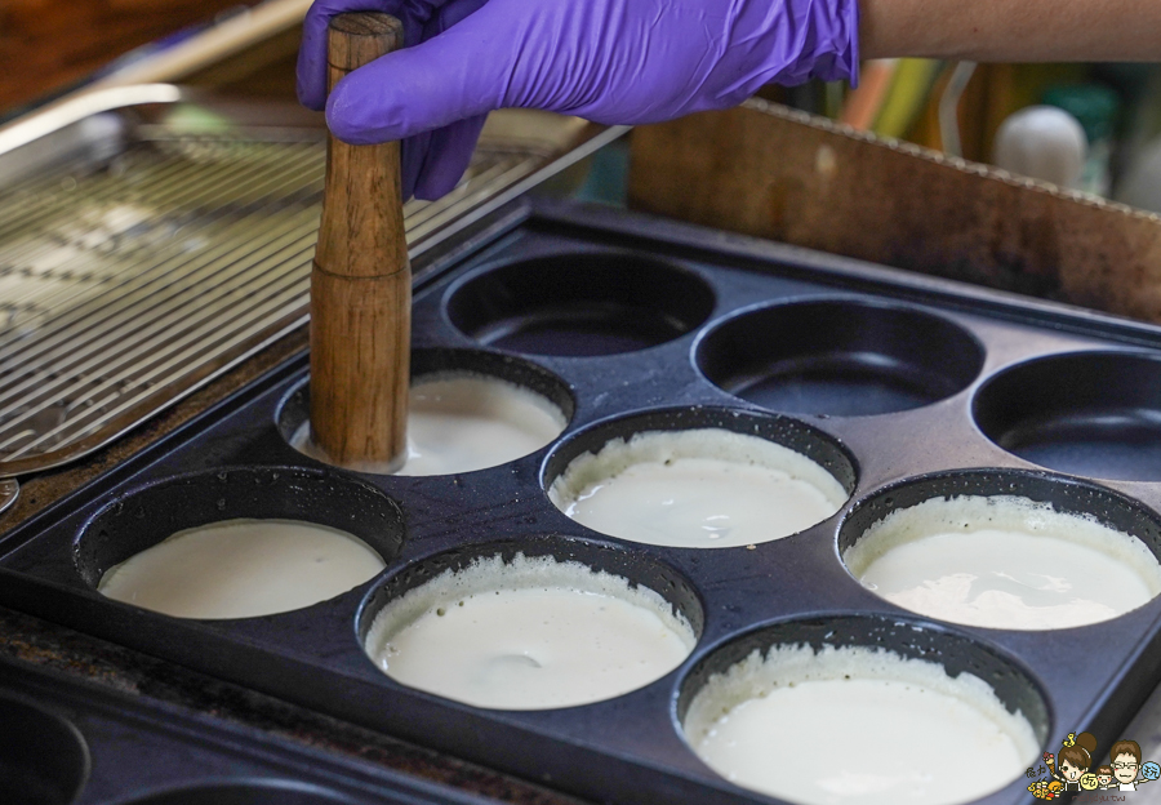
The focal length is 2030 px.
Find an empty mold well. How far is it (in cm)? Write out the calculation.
Location: (840, 357)
Edge pixels: (695, 357), (982, 360)
Size in the image = √((982 - 695)² + (360 - 357)²) = 287 px
True size ≈ 8.5 cm
Distance = focal length · true size / size in the image = 2030 · 8.5 / 287 = 60.1 cm
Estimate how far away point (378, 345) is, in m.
0.518
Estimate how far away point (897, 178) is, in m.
0.630
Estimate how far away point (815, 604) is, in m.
0.467
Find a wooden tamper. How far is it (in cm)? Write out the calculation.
Location: (361, 280)
Edge pixels: (361, 13), (361, 466)
Size in the image = 466 - 13 = 453 px
True size ≈ 11.5 cm
Distance = focal length · true size / size in the image = 2030 · 11.5 / 453 = 51.5 cm
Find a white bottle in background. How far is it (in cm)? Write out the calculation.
Location: (1042, 146)
Edge pixels: (996, 134), (1086, 156)
Size in the image = √((1086 - 996)² + (156 - 134)²) = 93 px
True size ≈ 3.5 cm
Distance = focal length · true size / size in the image = 2030 · 3.5 / 93 = 76.4 cm
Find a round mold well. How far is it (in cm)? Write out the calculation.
Location: (538, 548)
Edge pixels: (365, 597), (690, 585)
Size in the image = √((690 - 365)² + (597 - 585)²) = 325 px
True size ≈ 7.8 cm
Distance = focal length · true size / size in the image = 2030 · 7.8 / 325 = 48.7 cm
